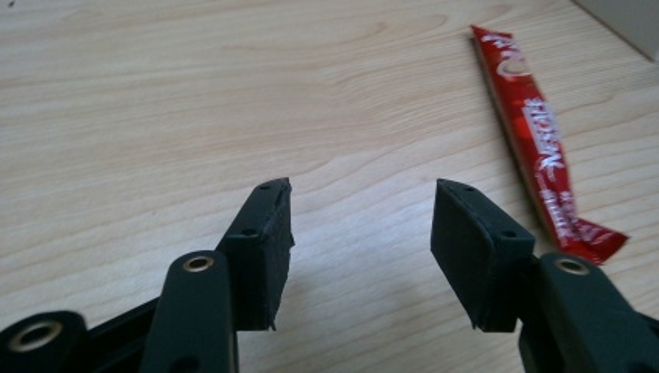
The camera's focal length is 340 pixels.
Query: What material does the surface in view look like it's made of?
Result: Wood
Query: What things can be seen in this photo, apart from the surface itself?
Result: A red stick sachet, two black gripper fingers, and the edge of a pale object
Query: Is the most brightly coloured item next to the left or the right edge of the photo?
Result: Right
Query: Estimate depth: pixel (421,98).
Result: Roughly 6.8 inches.
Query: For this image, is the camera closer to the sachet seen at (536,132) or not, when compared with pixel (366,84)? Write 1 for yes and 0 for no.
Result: 1
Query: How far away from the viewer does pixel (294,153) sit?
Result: Roughly 5.9 inches.
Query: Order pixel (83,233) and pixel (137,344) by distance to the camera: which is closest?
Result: Pixel (137,344).
